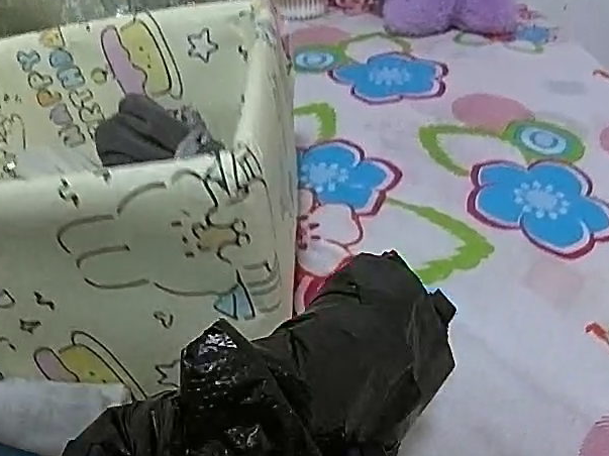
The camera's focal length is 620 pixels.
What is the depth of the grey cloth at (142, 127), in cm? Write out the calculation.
Real span ≈ 5.0 cm
Edge pixels: (95, 133), (202, 120)
Span in the image = √((202 − 95)² + (133 − 120)²) = 108 px
Distance from the camera = focal length × real span / span in the image = 620 × 5.0 / 108 = 28.7 cm
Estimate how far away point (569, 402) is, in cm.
19.2
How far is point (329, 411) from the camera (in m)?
0.110
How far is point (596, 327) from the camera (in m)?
0.214
